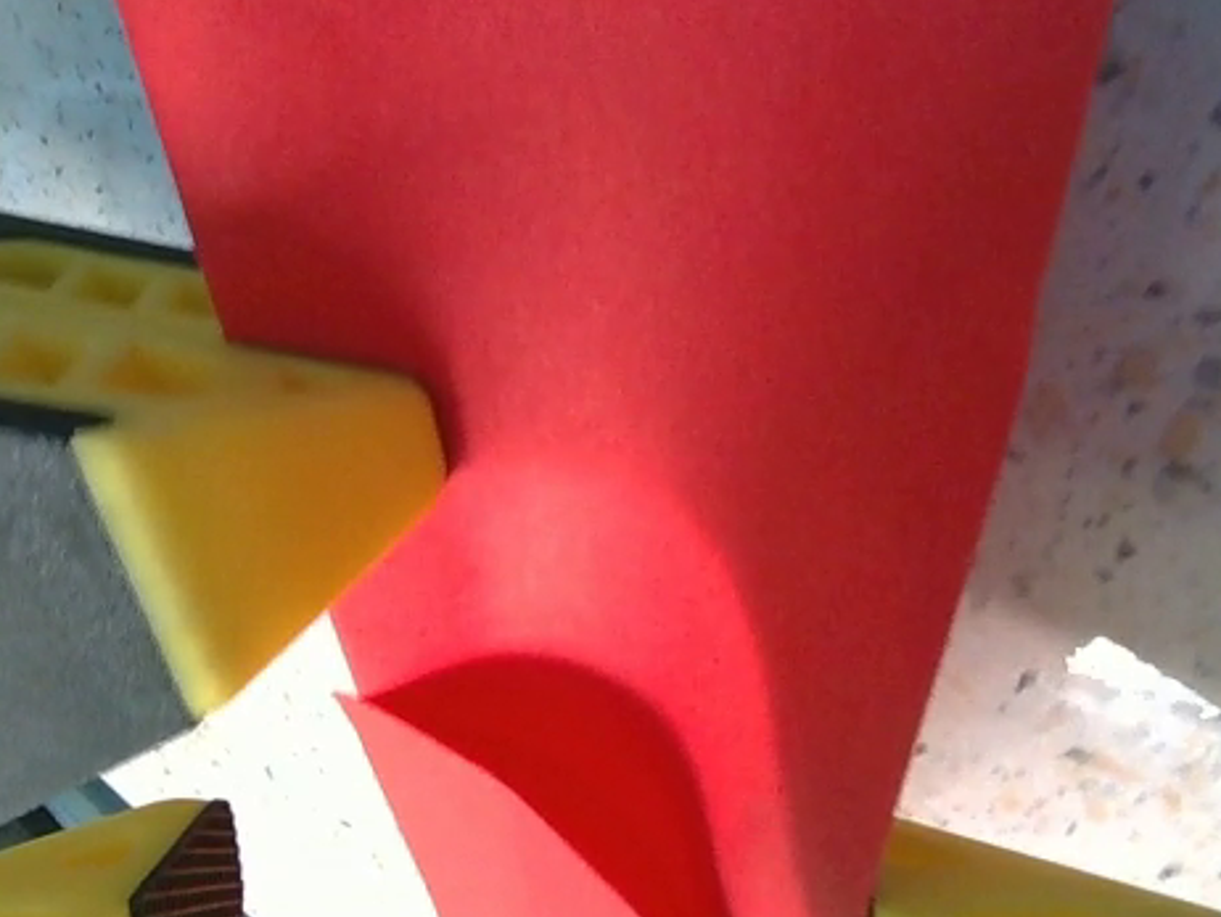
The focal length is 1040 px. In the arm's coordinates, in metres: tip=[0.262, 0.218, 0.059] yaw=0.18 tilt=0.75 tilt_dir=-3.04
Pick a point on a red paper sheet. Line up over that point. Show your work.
Red paper sheet: at (656, 138)
Going straight down, the gripper lands at: (683, 703)
Offset right in the image ≈ -0.004 m
Offset up in the image ≈ 0.060 m
Image right, in the arm's axes = (cos(yaw), sin(yaw)) = (cos(0.18), sin(0.18)) = (0.984, 0.179)
Image up, in the arm's axes = (-sin(yaw), cos(yaw)) = (-0.179, 0.984)
Move = offset right × image right + offset up × image up = -0.004 × (0.984, 0.179) + 0.060 × (-0.179, 0.984) = (-0.015, 0.058) m
Target = tip + move = (0.262, 0.218) + (-0.015, 0.058) = (0.247, 0.276) m
Length of the move = √((-0.015)² + 0.058²) = 0.060 m
Already lined up (within 0.02 m)? 0.060 ≥ 0.02, so no
